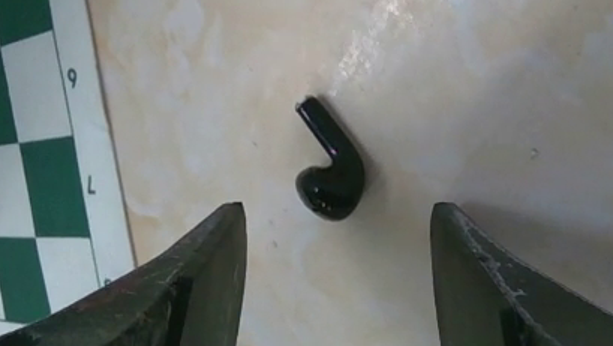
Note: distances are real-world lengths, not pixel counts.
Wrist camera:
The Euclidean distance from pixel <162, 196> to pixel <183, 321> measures 0.125 metres.
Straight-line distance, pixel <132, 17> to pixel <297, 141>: 0.072 metres.
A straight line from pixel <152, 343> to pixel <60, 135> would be 0.177 metres long.
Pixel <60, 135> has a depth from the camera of 0.238 metres.
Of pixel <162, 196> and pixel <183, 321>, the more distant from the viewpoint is pixel <162, 196>.
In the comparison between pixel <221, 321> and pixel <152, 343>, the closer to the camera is pixel <152, 343>.
